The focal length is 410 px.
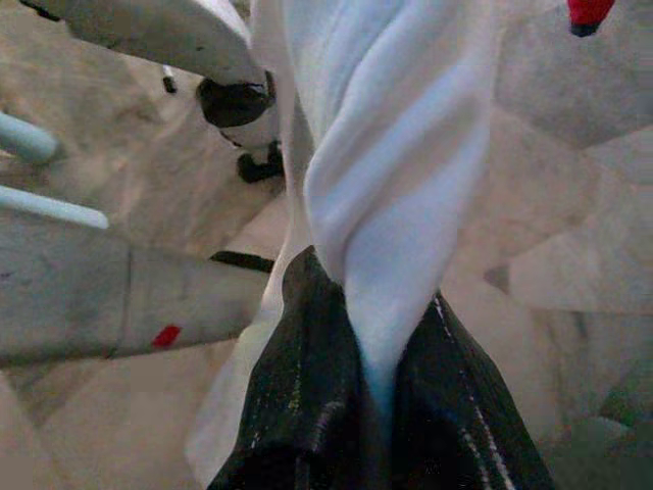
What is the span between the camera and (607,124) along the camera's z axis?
0.731 m

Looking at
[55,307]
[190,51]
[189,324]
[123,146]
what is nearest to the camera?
[55,307]

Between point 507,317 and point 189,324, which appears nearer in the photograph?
point 189,324

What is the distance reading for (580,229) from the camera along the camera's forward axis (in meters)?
0.710

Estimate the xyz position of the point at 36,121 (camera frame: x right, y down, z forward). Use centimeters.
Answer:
(-69.2, -29.1, 95.2)

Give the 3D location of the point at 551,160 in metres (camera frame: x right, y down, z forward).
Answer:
(0.410, -0.152, 0.735)

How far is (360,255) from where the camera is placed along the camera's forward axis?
6.2 cm

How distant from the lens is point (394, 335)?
6.0cm

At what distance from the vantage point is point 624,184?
27.96 inches

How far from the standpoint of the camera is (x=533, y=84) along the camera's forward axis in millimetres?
762

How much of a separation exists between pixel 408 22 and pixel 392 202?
0.026m

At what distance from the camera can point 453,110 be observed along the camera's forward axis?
0.199 feet

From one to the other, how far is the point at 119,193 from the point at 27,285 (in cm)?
74.1

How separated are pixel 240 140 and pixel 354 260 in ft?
1.727

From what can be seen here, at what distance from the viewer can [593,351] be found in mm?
671

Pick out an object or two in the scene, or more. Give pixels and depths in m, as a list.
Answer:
- twisted cloth (392, 183): 0.060 m

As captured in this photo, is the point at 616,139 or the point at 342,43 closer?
the point at 342,43

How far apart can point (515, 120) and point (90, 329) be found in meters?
0.770
